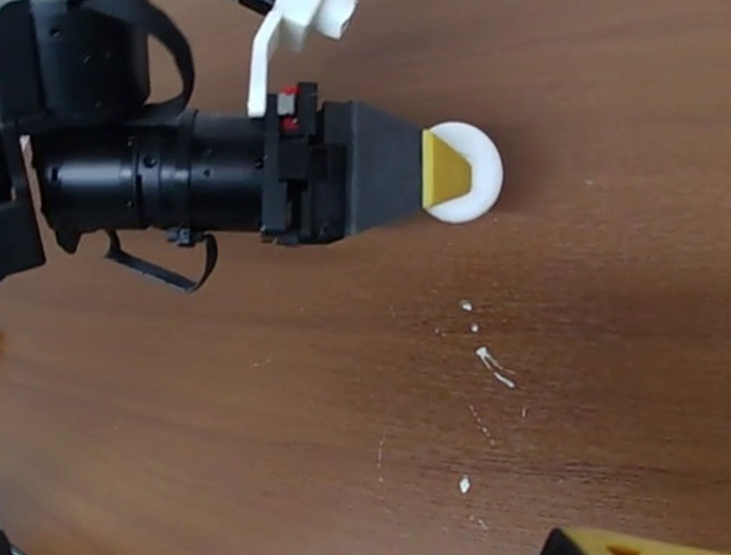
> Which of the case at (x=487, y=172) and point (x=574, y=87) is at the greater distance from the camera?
point (x=574, y=87)
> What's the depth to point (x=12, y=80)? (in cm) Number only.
21.1
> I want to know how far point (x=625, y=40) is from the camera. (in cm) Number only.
35.6
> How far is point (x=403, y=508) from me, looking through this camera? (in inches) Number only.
12.2
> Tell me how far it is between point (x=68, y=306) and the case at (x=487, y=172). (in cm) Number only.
40.4
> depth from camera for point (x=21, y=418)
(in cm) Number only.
49.1
